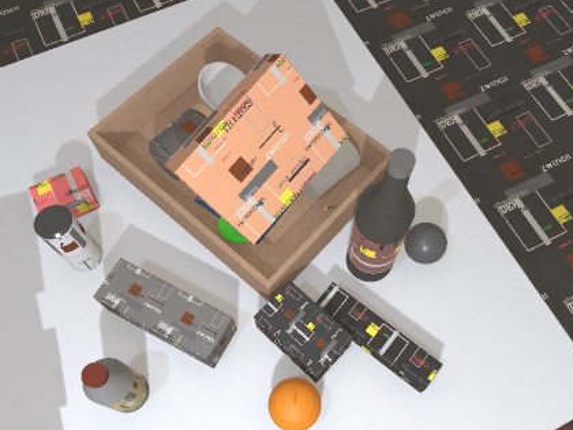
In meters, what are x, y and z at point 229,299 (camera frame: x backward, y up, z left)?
(-0.848, -0.134, 0.088)

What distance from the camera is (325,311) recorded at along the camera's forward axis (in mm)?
770

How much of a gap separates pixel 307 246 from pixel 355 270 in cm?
9.3

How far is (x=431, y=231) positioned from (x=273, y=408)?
353mm

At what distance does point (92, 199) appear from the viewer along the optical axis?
0.897 m

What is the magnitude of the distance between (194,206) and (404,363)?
0.426 metres

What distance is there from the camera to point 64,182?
913 mm

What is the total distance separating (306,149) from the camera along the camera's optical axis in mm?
808

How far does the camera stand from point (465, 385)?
779 millimetres

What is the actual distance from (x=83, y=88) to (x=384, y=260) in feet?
2.126

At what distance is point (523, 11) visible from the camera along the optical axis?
2.062 m

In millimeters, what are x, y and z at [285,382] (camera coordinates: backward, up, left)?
(-732, -232, 0)

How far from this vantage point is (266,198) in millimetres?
800

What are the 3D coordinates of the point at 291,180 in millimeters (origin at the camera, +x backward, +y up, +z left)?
(-810, 49, -8)

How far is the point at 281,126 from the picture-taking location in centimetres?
78.3

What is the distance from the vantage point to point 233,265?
831 millimetres
